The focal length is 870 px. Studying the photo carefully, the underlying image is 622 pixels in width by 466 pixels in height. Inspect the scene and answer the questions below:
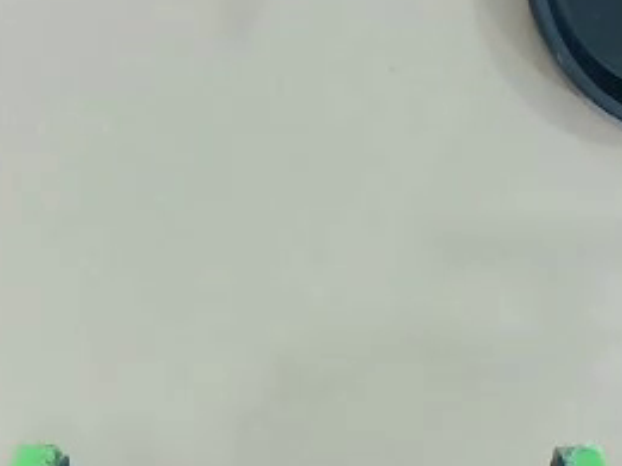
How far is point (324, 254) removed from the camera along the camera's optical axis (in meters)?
0.284

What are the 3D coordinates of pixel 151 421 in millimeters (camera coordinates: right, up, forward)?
(-55, -65, 289)

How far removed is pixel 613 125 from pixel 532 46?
0.042 metres

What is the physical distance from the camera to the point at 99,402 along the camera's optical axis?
284 mm

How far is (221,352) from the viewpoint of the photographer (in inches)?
11.27

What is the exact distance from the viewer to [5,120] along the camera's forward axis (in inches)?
10.15

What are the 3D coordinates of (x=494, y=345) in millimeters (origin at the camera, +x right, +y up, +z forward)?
(65, -40, 301)

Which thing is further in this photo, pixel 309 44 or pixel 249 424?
pixel 249 424

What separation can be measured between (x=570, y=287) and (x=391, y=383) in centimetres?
7.3

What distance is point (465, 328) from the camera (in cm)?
29.8

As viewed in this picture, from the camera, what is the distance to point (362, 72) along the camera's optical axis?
0.272 meters

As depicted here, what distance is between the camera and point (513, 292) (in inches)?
11.71

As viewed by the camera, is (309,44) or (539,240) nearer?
(309,44)

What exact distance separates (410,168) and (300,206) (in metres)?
0.038

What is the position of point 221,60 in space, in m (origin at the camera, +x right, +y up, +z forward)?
(-0.028, 0.053, 0.264)

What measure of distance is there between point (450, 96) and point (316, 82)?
1.75 inches

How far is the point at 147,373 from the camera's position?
0.284 metres

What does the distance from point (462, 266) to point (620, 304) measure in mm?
66

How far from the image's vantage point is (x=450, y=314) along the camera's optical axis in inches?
11.65

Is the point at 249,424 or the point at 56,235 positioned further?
the point at 249,424

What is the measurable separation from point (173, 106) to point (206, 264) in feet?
0.171
